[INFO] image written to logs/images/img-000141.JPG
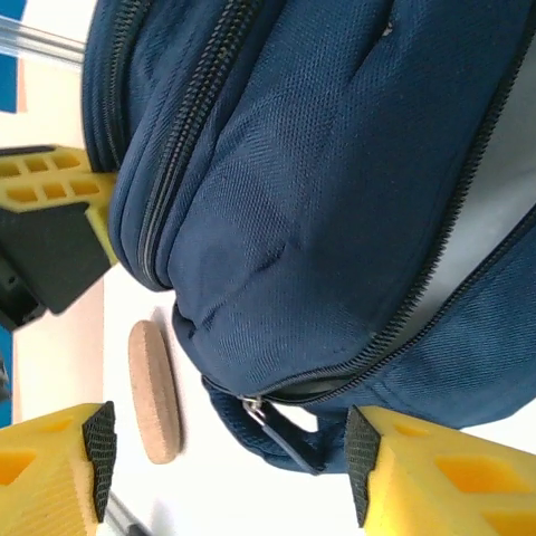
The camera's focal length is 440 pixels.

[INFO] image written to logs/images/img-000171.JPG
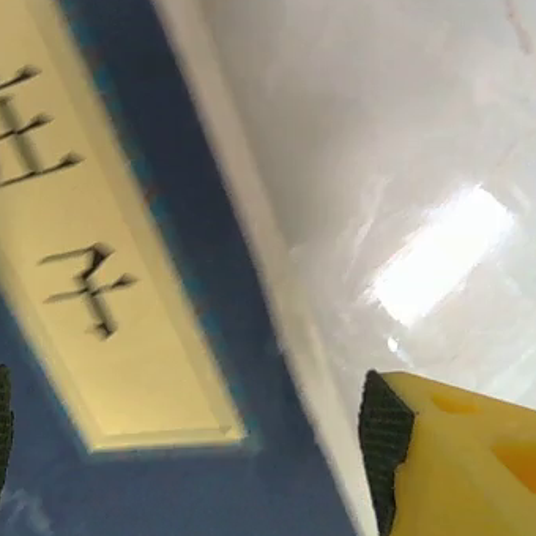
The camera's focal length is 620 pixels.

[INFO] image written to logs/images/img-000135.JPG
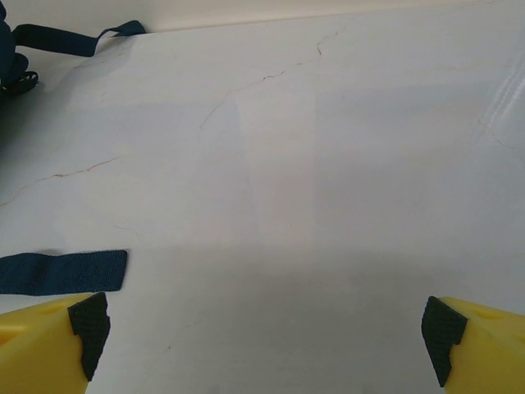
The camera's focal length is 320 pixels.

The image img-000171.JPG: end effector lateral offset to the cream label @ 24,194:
2.8 cm left
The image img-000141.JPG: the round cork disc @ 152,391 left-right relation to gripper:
left
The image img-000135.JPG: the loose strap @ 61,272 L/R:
left
